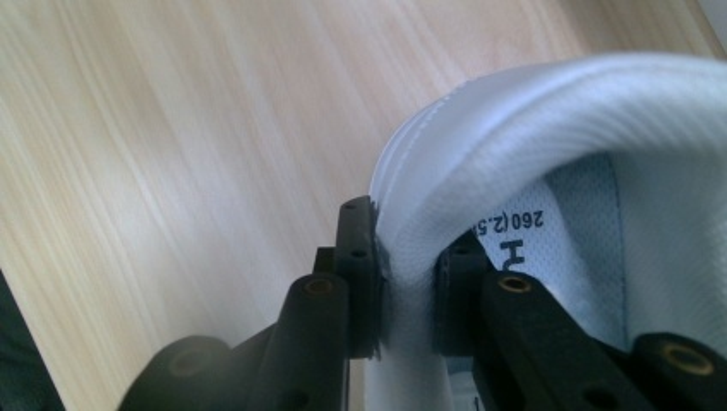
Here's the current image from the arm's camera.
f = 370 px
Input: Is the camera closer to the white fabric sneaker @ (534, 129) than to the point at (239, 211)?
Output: Yep
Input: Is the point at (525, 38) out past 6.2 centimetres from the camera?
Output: Yep
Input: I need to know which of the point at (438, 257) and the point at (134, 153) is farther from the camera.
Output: point at (134, 153)
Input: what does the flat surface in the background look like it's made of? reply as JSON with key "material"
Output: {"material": "wood or wood-look laminate"}
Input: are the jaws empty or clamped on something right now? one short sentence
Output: The jaws are clamped on the rim of a white shoe.
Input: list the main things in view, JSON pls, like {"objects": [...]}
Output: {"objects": ["white shoe", "light wood-grain surface", "black gripper jaws"]}
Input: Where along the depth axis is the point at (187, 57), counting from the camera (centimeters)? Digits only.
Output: 16.5
